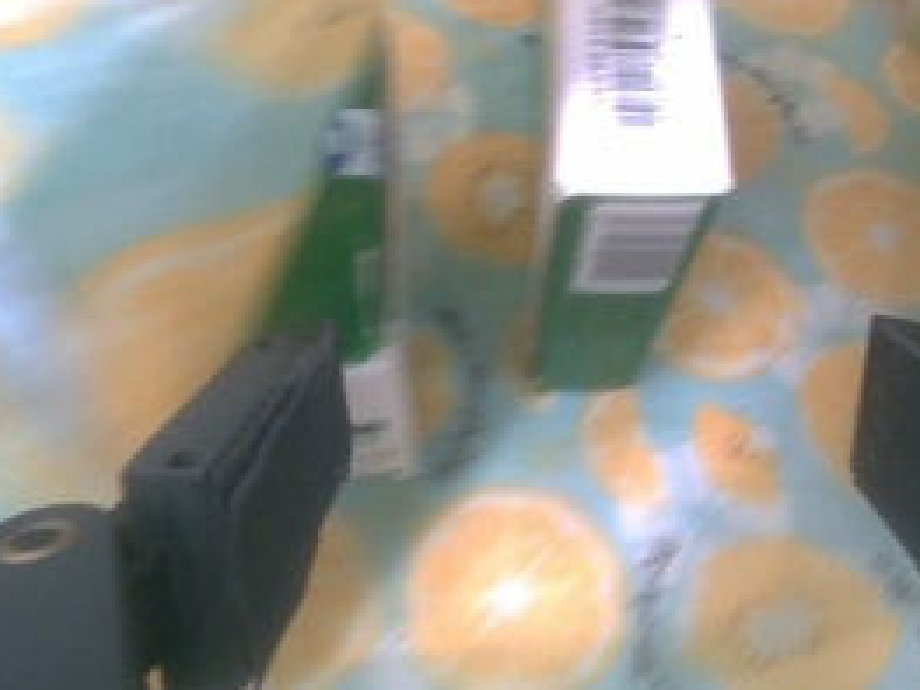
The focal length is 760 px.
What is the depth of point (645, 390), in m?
0.204
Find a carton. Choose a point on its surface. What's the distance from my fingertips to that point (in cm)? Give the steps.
Where the fingertips would meet: at (593, 369), depth ≈ 11.4 cm
Carton: at (634, 145), depth ≈ 12.9 cm
Ahead = object depth - fingertip depth = 12.9 - 11.4 = 1.5 cm
Right of the fingertips ≈ 0.8 cm
Down from the fingertips ≈ -3.7 cm
Straight-line distance = √(ahead² + right² + down²) = √(1.5² + 0.8² + (-3.7)²) = 4.1 cm
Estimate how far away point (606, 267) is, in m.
0.145
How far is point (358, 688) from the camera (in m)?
0.166
